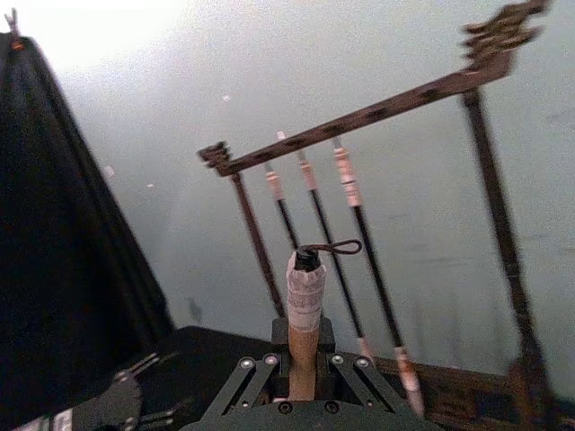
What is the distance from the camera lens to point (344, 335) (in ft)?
1.824

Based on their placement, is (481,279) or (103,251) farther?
(103,251)

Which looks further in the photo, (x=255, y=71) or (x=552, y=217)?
(x=255, y=71)

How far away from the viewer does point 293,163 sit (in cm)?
49.8

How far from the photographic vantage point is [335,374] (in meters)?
0.129

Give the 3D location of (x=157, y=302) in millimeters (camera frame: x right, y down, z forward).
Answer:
(-352, 238, 971)

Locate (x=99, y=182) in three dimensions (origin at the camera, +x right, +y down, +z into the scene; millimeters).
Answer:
(-496, -89, 938)

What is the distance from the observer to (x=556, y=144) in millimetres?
296

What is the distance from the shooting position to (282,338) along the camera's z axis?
143mm

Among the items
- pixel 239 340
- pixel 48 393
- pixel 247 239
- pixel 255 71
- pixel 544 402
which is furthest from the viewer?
pixel 48 393

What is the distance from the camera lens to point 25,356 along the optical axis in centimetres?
82.3

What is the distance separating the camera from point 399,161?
39.4cm

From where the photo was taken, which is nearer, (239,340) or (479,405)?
(479,405)

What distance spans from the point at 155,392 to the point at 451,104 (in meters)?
0.682

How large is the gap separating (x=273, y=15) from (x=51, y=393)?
96.1 cm

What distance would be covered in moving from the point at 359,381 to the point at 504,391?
22.8 cm

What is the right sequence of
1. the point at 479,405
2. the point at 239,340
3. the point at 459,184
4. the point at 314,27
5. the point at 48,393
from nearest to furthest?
1. the point at 479,405
2. the point at 459,184
3. the point at 314,27
4. the point at 239,340
5. the point at 48,393

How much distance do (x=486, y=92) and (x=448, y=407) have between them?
28.6 cm

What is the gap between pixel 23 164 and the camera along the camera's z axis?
2.862 feet

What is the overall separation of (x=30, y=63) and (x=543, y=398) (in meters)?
1.190

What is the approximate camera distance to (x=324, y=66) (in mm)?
414

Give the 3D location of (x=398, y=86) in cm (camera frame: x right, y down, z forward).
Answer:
(11.7, -13.5, 36.6)

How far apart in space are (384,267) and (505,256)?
22.0 cm
